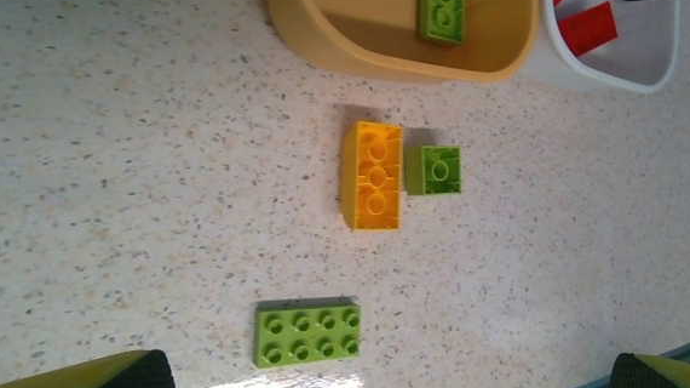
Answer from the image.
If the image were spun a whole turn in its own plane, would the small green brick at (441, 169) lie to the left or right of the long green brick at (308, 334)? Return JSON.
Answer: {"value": "right"}
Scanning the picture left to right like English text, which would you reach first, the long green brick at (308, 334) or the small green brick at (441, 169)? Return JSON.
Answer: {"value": "the long green brick"}
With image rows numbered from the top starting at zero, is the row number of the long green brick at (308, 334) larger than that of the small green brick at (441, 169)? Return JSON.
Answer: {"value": "yes"}
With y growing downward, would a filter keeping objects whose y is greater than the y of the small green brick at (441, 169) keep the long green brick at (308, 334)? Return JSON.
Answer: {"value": "yes"}
